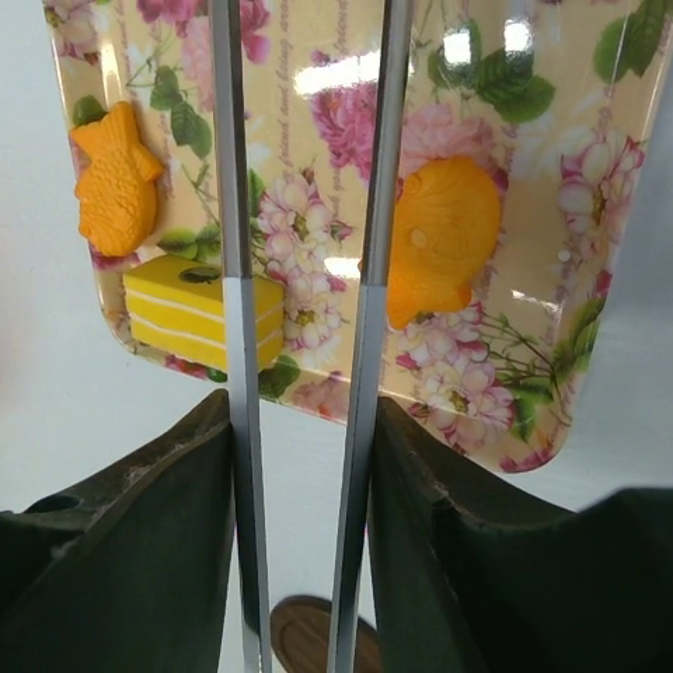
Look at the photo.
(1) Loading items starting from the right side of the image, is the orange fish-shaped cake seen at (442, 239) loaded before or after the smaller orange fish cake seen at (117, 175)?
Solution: before
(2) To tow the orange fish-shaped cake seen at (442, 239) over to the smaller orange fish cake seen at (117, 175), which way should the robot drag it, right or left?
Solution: left
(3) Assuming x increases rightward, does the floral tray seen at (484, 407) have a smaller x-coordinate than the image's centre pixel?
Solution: no
